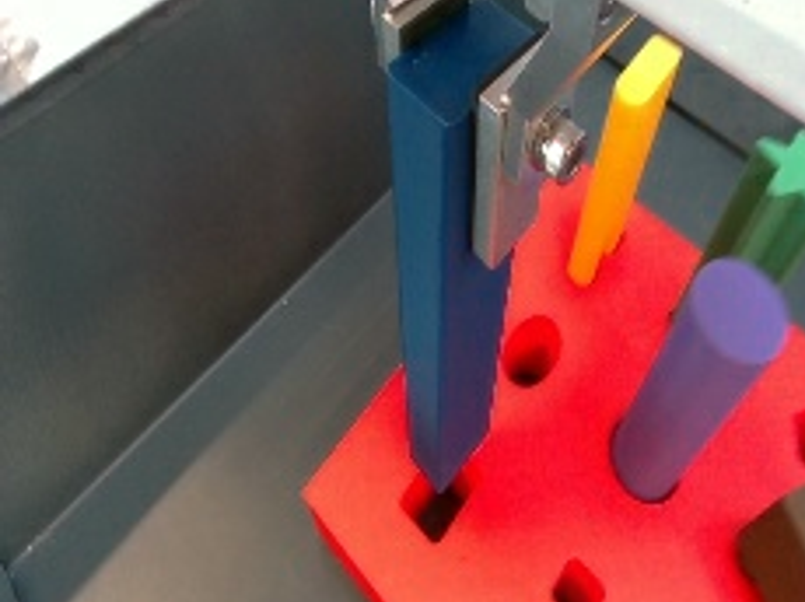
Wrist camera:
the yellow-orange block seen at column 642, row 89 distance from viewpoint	232 millimeters
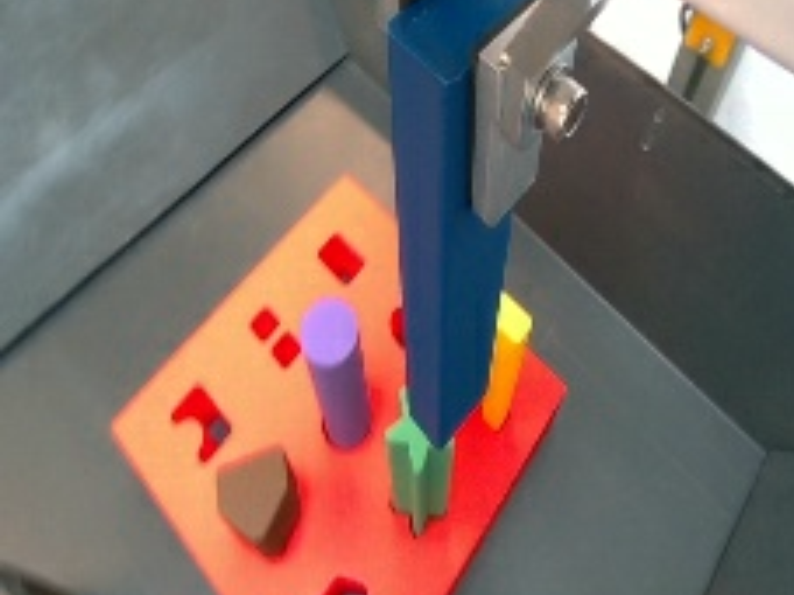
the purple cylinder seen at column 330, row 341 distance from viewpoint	297 millimeters
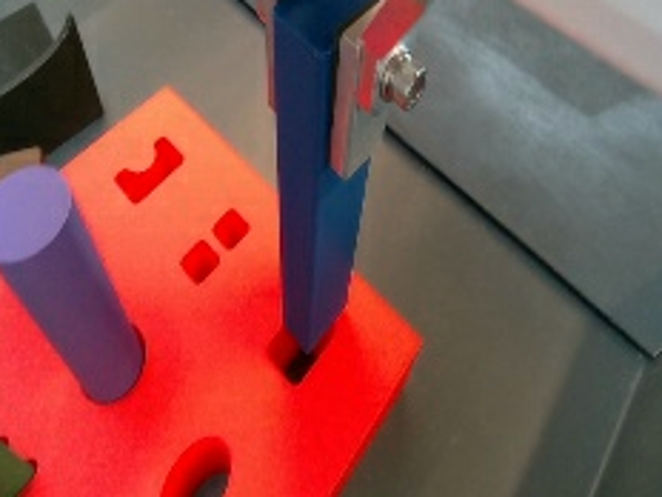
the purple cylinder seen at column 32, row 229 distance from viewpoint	153 millimeters
